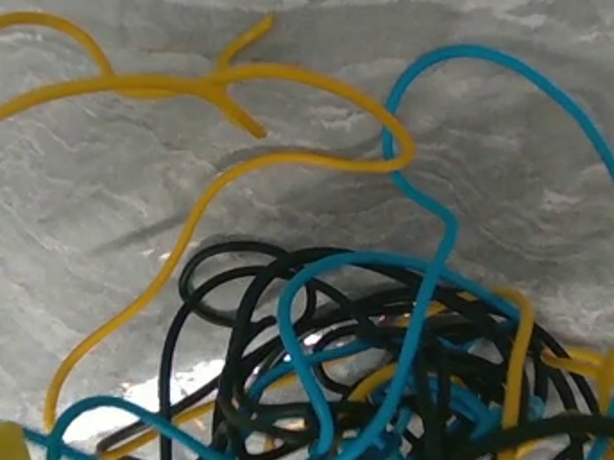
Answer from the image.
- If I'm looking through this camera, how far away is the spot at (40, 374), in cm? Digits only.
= 15.2
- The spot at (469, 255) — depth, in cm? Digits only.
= 13.4
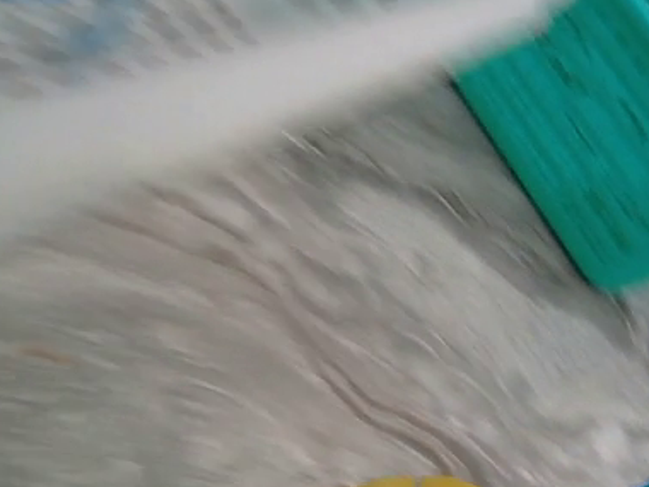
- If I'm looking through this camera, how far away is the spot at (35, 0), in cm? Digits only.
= 22.8
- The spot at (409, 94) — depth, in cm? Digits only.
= 32.2
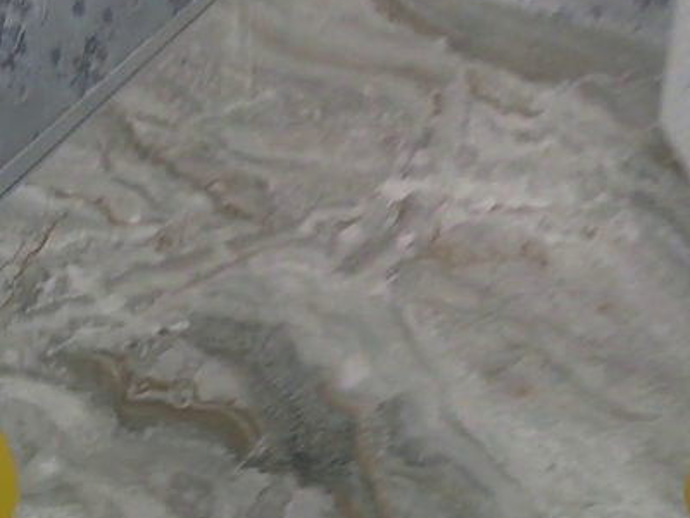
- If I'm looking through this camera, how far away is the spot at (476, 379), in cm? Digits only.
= 27.4
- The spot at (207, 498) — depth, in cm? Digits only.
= 23.4
